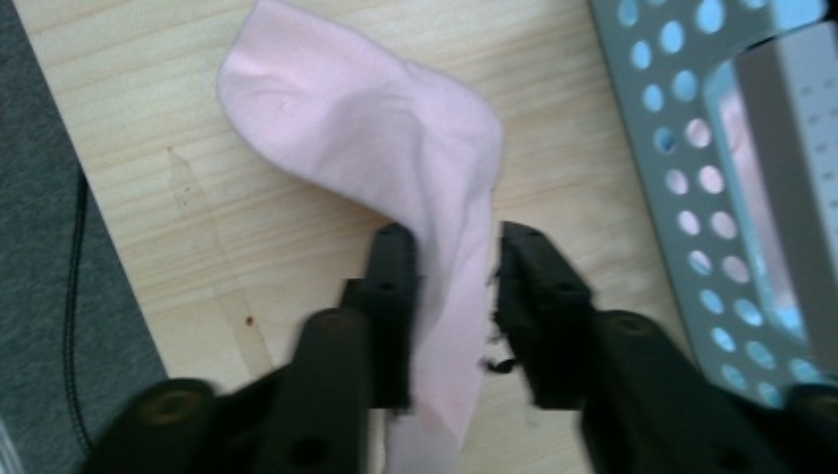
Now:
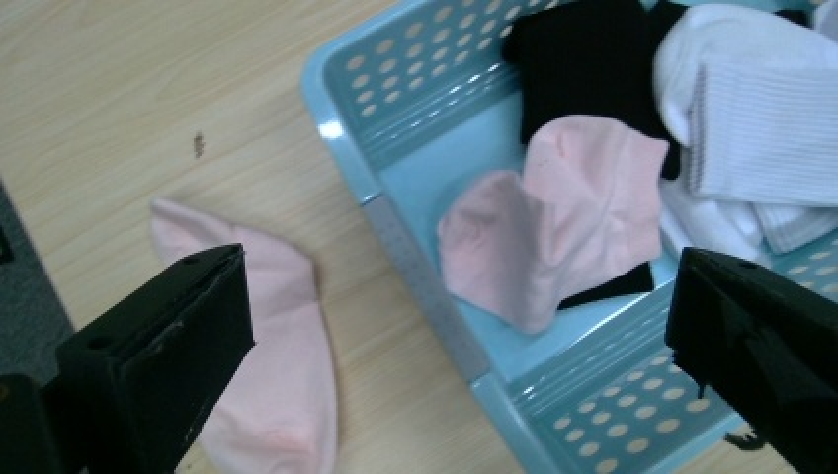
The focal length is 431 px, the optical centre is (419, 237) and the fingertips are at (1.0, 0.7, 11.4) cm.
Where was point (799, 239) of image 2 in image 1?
out of view
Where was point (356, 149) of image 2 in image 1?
out of view
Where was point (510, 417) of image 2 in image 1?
out of view
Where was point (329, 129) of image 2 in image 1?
out of view
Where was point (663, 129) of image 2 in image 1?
out of view
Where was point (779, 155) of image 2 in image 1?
out of view
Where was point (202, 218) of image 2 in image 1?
[336, 33]
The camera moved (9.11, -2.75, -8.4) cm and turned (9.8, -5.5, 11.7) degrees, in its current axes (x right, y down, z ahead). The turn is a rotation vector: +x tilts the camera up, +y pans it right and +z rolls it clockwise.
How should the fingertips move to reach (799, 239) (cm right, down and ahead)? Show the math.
In image 1: out of view, so can't triangulate
Depth ≈ 23.8 cm
Right of the camera ≈ 21.3 cm
Down from the camera ≈ 0.1 cm
Offset = (right, down, depth) − fingertips = (21.3, 0.1, 23.8) − (1.0, 0.7, 11.4) = (20.3, -0.6, 12.4) cm
Is that point where the fingertips would close? no
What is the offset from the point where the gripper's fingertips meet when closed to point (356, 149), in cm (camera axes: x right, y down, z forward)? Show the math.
In image 1: out of view, so can't triangulate
Depth ≈ 17.1 cm
Right of the camera = (x − centre x) × depth / focal length = (356 − 419) × 17.1 / 431 = -2.5 cm
Down from the camera = (y − centre y) × depth / focal length = (149 − 237) × 17.1 / 431 = -3.5 cm
Offset = (right, down, depth) − fingertips = (-2.5, -3.5, 17.1) − (1.0, 0.7, 11.4) = (-3.5, -4.2, 5.7) cm
Is that point where the fingertips would close? no
